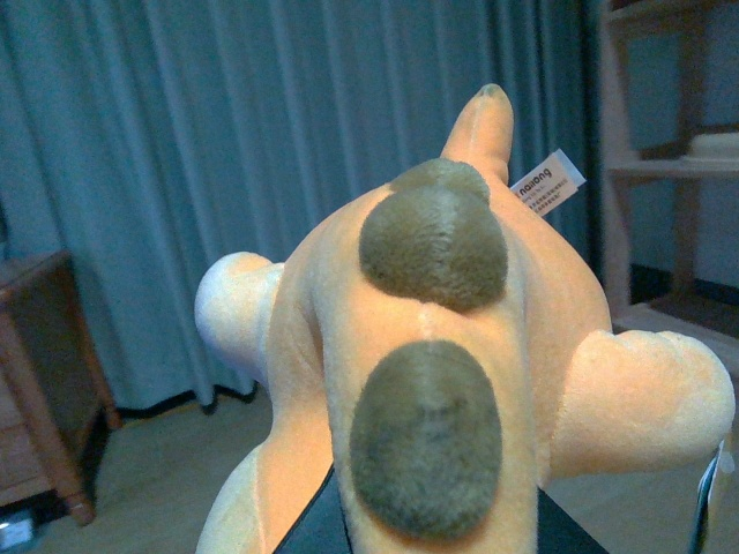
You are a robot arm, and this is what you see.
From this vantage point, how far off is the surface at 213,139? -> around 112.4 cm
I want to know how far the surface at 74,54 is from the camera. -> around 99.9 cm
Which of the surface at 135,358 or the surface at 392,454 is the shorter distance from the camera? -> the surface at 392,454
